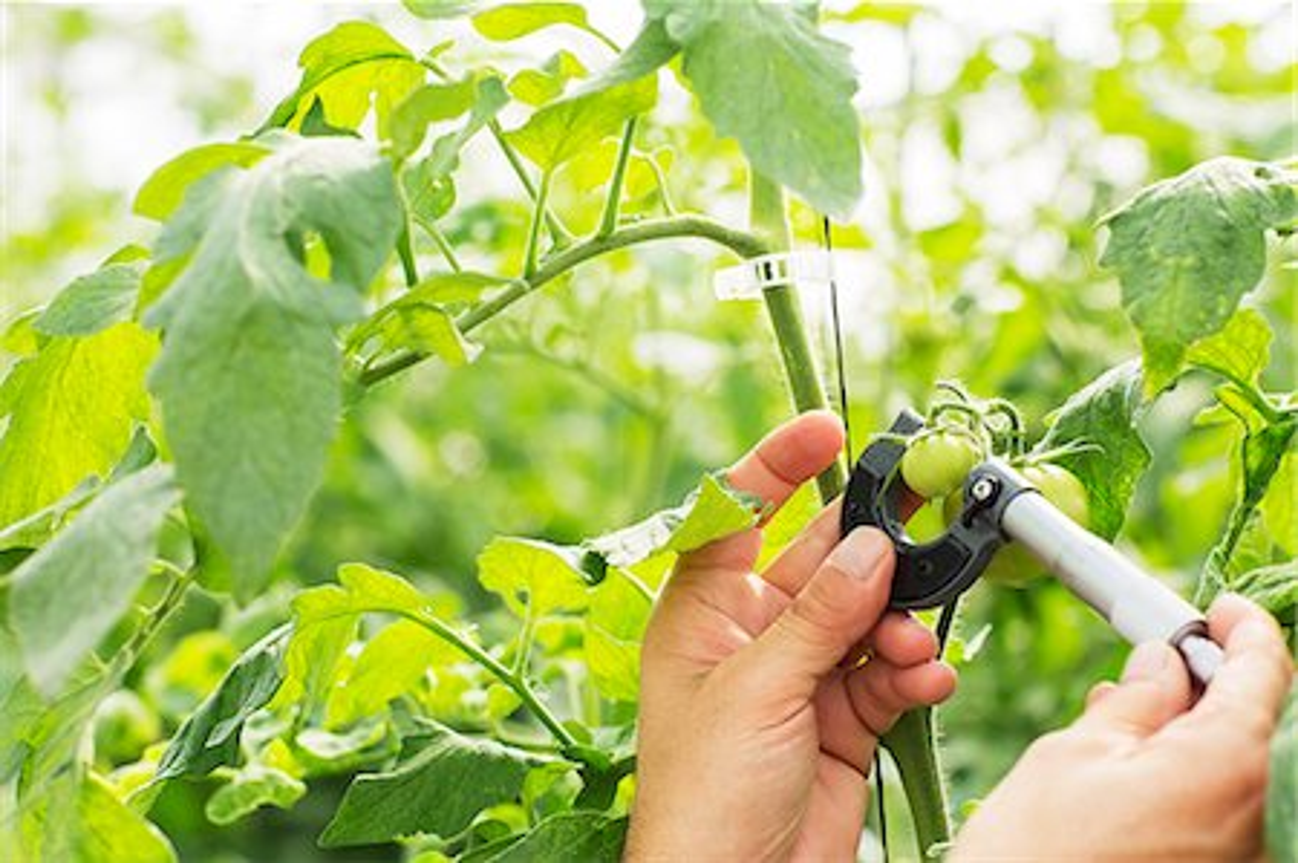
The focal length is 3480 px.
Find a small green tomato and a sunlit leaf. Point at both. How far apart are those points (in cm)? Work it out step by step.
Small green tomato: pixel (938, 463), depth ≈ 122.0 cm
Sunlit leaf: pixel (269, 342), depth ≈ 102.5 cm
Gap across the image ≈ 21.7 cm
Depth gap = 122.0 − 102.5 = 19.5 cm
Distance = √(gap across the image² + depth gap²) = √(21.7² + 19.5²) = 29.2 cm
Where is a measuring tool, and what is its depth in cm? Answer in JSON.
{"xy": [1034, 532], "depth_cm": 118.3}
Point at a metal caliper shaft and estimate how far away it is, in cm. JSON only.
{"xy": [1103, 575], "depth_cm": 117.0}
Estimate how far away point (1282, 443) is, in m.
1.252
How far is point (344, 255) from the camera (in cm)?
105.9
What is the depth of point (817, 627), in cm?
125.5
